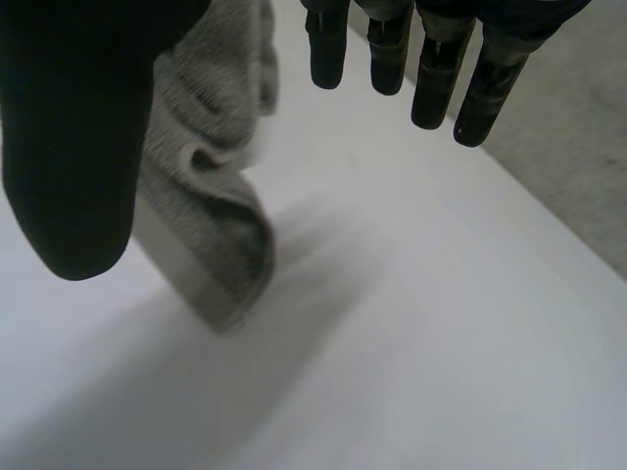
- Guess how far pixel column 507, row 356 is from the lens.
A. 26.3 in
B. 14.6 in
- B. 14.6 in
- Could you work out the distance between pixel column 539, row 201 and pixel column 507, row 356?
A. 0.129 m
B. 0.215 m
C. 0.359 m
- C. 0.359 m
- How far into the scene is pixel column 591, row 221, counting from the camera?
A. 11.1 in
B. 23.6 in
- B. 23.6 in
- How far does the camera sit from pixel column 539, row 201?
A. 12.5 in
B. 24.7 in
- B. 24.7 in
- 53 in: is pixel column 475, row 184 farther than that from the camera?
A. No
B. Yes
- A. No
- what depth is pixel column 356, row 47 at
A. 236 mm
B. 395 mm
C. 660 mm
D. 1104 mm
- C. 660 mm
